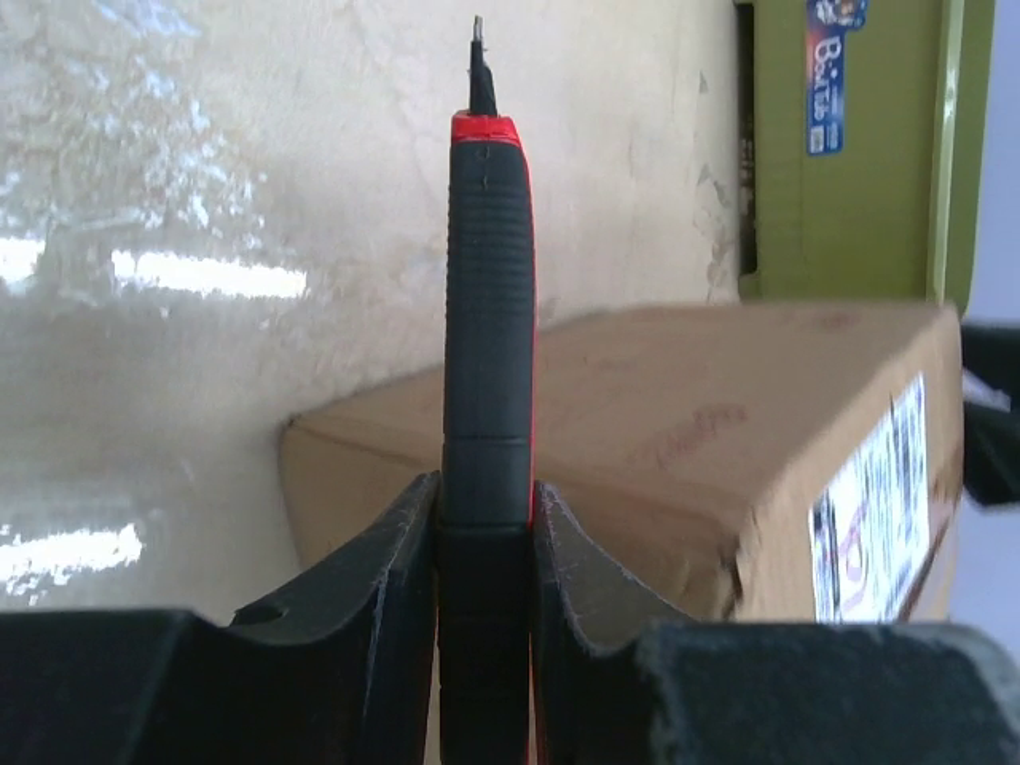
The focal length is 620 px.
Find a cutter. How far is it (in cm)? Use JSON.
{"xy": [488, 303], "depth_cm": 11.7}
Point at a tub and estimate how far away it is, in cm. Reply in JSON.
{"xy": [853, 160], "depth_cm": 49.4}
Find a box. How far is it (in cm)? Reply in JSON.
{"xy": [702, 447], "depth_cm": 16.6}
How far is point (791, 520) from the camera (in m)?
0.15
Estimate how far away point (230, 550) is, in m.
0.23
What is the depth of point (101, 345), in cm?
19.6
